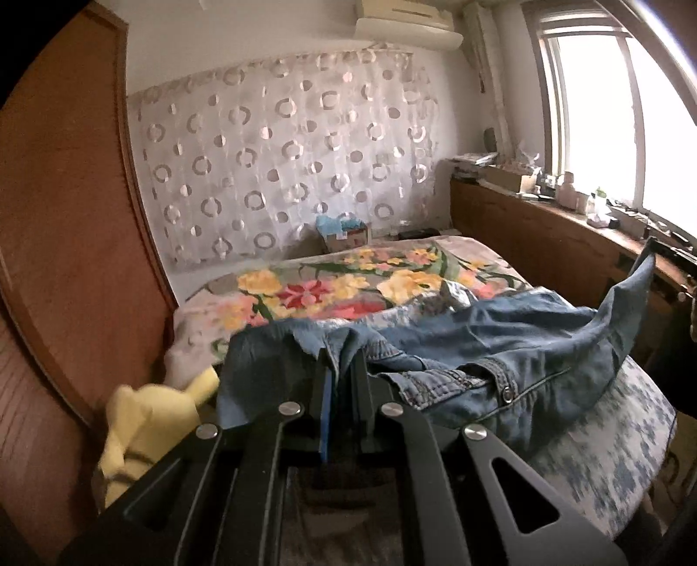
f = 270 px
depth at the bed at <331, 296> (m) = 1.01
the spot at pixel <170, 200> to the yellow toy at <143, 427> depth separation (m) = 1.24
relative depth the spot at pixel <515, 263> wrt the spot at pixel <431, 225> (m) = -0.57
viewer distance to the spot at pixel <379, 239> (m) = 2.01
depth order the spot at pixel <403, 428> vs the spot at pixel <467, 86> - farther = spot at pixel <467, 86>
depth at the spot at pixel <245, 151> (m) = 1.57
